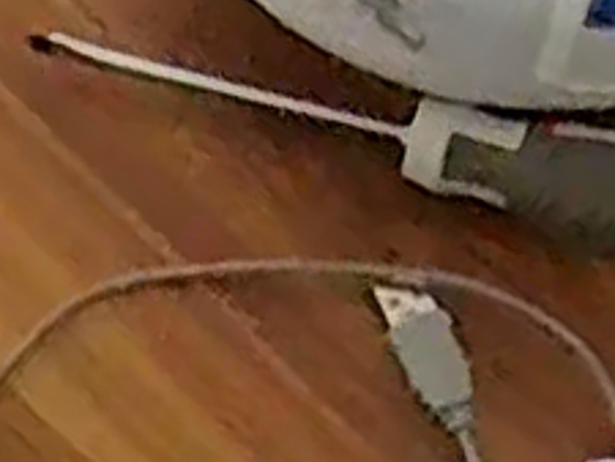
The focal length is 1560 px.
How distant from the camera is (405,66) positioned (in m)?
0.360

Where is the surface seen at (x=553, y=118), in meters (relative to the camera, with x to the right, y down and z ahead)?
(0.058, -0.026, 0.375)

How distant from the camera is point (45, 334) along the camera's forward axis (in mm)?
372

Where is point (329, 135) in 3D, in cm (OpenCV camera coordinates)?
(0.5, -2.4, 39.6)

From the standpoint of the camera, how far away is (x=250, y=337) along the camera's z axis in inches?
14.63

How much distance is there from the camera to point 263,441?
0.367m

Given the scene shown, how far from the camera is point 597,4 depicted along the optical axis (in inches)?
12.79

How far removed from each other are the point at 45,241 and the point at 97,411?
46 mm

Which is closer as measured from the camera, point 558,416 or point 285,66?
point 558,416

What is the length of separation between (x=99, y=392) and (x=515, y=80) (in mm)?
120

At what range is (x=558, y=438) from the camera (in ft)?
1.176

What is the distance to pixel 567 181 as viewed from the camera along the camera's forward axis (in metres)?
0.378

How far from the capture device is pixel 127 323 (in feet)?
1.218

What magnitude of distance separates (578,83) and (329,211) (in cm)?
7.2

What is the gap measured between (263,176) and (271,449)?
0.231ft

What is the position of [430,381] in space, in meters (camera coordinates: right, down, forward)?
(0.029, 0.035, 0.366)

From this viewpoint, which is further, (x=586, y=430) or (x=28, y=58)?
(x=28, y=58)

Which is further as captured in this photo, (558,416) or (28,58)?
(28,58)

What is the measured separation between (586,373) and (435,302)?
1.53 inches

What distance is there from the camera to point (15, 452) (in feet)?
1.201

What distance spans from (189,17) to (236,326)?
0.287 feet
